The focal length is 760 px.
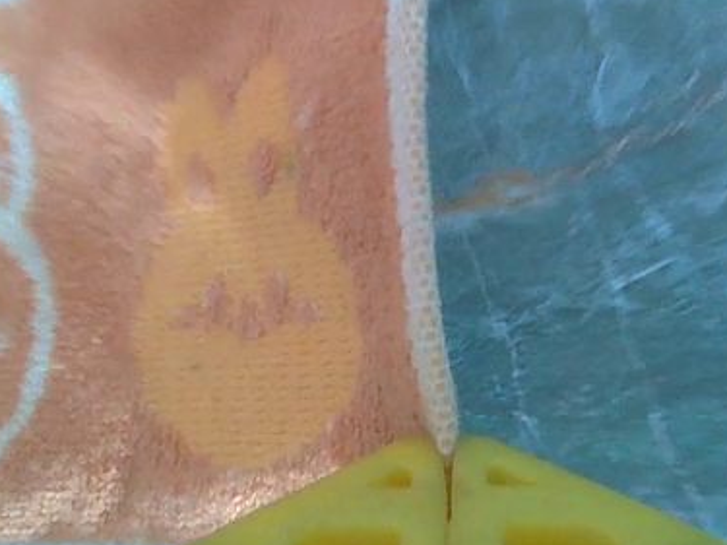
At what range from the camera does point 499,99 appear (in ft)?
0.358

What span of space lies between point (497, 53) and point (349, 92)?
0.94 inches

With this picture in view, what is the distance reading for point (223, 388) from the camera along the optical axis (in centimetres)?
11.2

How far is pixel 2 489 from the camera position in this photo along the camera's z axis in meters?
0.124

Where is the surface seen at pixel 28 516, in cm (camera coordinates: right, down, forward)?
(-4.9, 3.6, 12.3)

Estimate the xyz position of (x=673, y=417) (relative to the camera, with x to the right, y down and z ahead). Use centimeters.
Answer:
(4.6, 2.2, 11.0)

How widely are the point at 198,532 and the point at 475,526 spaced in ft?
0.185

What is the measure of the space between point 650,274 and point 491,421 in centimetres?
3.4

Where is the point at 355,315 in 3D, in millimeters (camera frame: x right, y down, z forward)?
(-1, 6, 104)

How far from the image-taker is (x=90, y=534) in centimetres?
12.1

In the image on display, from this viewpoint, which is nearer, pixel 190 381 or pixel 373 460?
pixel 373 460

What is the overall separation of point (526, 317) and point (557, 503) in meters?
0.043

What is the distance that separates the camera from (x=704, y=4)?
0.097 metres

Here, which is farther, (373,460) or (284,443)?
(284,443)

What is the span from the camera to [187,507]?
0.115 meters

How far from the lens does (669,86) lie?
0.331 ft

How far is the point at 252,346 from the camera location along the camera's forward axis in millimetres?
110

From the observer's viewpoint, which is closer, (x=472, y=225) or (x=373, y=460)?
(x=373, y=460)

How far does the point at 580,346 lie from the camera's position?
11.3 cm

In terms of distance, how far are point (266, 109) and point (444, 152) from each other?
1.07 inches

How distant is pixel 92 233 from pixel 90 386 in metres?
0.023
